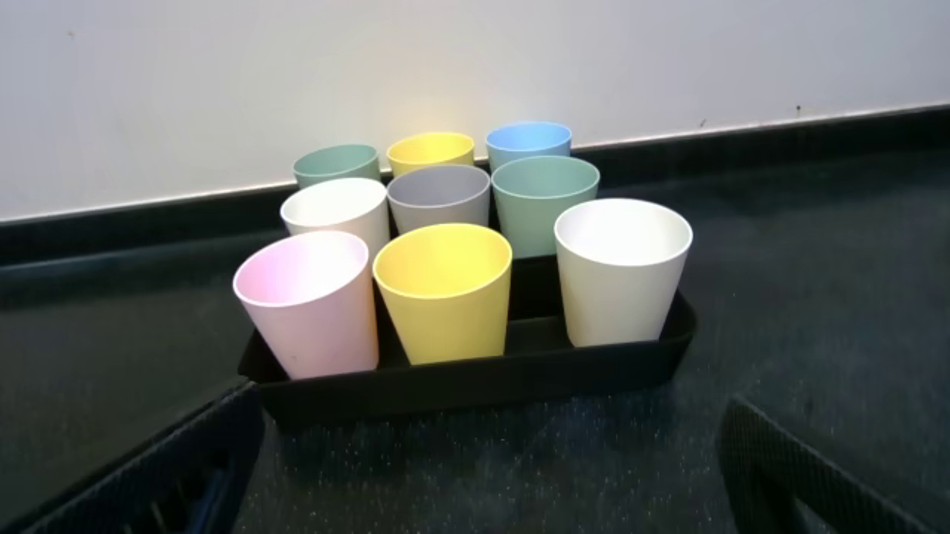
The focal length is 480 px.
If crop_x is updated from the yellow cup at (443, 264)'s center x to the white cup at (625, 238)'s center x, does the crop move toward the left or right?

right

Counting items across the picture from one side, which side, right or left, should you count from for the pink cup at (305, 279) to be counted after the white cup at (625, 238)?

right

